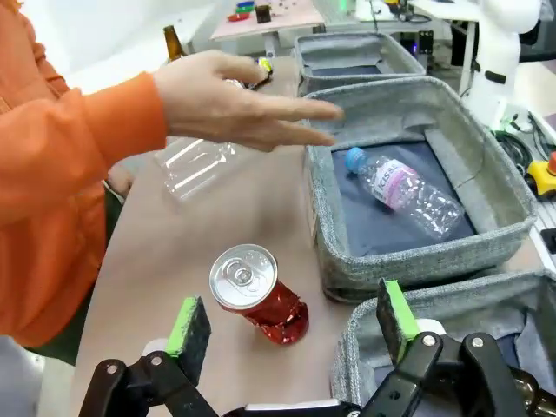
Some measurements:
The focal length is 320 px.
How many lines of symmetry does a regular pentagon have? A regular pentagon has five lines of symmetry.
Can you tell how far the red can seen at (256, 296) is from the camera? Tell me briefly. 21.2 cm, roughly.
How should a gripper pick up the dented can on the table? It should close gently around the can's sides, using just enough force to hold it without crushing it further.
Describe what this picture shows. A person in an orange top reaches over a table holding drink containers and grey fabric bins, with a black gripper with green-edged fingers in the foreground.
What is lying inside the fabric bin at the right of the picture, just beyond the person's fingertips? It is a clear plastic bottle with a blue cap.
